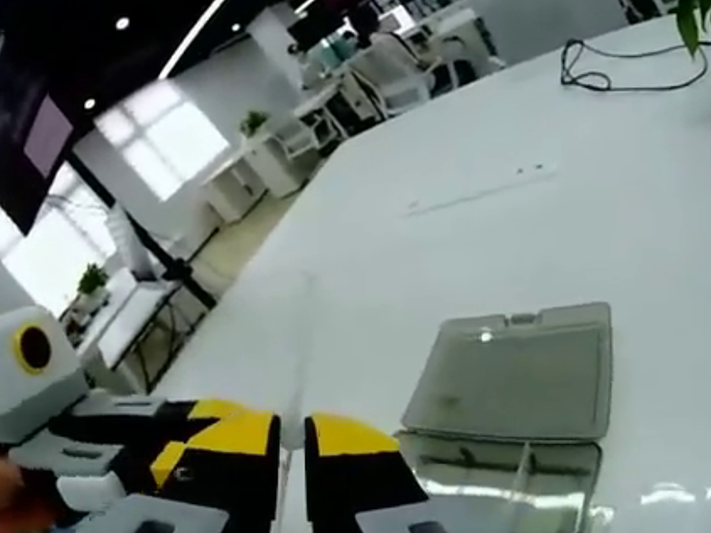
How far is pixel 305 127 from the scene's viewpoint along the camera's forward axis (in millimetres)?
3357

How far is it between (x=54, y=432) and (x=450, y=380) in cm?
28.6

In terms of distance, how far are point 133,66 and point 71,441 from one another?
5.51 metres

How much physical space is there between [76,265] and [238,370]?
4438 millimetres

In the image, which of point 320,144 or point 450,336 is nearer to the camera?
point 450,336

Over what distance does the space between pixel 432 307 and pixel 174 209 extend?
494.0cm

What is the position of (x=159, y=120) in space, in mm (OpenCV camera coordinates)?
(-2852, -2198, 4407)

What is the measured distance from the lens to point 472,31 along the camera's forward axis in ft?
6.53

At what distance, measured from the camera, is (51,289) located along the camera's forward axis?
323.7 centimetres

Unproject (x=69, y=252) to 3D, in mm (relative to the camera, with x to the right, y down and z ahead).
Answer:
(-3569, -160, 3450)

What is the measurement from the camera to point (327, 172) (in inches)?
41.90

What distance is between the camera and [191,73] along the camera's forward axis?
478.8 cm

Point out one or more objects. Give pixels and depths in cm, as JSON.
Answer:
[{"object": "box", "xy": [502, 483], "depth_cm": 21.2}]

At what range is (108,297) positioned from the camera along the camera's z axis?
7.811 feet

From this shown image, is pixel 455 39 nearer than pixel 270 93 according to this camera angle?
Yes

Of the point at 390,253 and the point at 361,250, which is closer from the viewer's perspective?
the point at 390,253

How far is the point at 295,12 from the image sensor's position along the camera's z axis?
15.570ft

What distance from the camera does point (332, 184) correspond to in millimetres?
951
